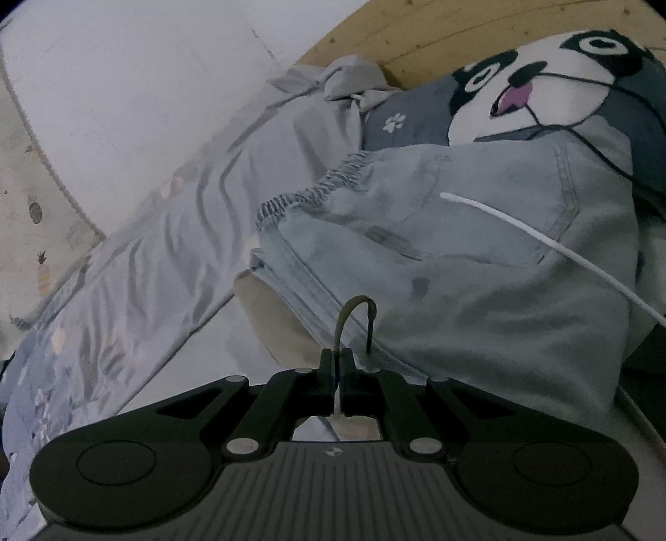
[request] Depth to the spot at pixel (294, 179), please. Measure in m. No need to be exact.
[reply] 0.64 m.
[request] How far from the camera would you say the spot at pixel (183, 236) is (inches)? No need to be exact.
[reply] 27 in.
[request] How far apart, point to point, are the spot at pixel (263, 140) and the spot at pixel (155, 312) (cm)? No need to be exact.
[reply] 48 cm.
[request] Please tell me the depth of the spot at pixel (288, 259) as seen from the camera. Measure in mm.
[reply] 247 mm.
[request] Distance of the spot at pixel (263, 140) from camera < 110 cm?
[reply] Yes.
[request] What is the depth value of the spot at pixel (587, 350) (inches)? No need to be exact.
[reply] 4 in.
